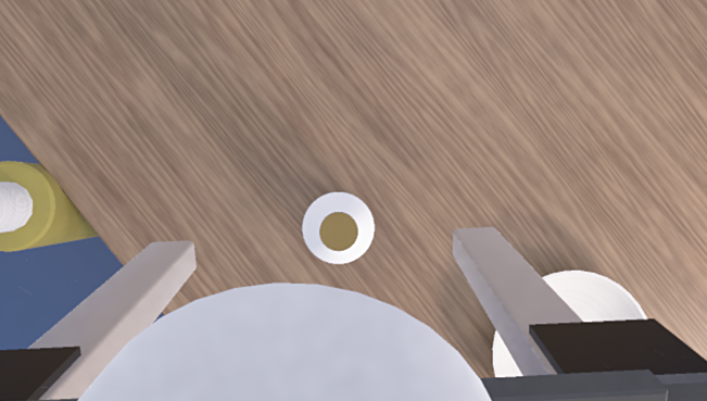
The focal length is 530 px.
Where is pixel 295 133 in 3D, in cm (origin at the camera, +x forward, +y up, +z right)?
(56.4, 7.1, -6.1)

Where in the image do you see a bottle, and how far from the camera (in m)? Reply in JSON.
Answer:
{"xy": [338, 227], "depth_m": 0.408}

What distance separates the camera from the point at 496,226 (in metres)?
0.573

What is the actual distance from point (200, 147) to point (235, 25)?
0.133 meters

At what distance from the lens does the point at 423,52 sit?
568 mm

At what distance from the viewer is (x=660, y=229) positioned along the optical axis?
0.580m

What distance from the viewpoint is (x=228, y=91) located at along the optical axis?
1.839ft

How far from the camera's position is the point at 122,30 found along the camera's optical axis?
0.556 m

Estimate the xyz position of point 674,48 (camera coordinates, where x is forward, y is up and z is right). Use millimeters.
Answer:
(578, 168, 354)

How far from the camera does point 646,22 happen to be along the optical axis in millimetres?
576

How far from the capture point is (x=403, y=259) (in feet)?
1.868

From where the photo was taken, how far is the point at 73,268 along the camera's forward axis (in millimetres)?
1167

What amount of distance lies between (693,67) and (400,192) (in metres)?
0.354

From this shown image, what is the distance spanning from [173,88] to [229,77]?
0.195 feet
